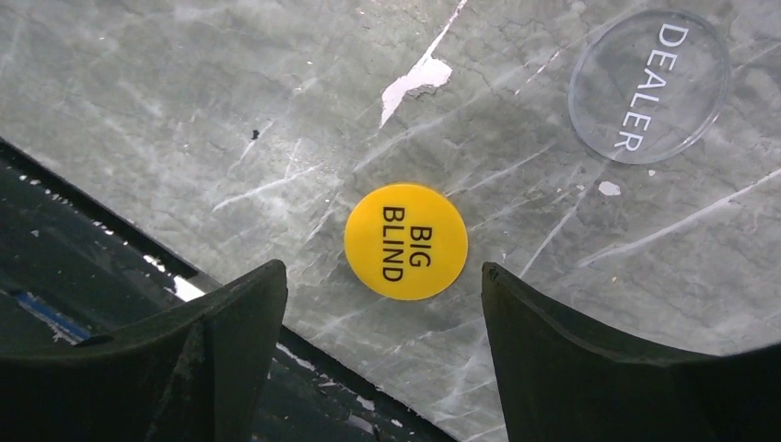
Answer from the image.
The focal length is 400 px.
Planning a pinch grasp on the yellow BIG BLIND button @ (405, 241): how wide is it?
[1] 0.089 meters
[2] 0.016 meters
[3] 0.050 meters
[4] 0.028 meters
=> 3
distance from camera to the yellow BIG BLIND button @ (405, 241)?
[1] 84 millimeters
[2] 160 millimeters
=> 2
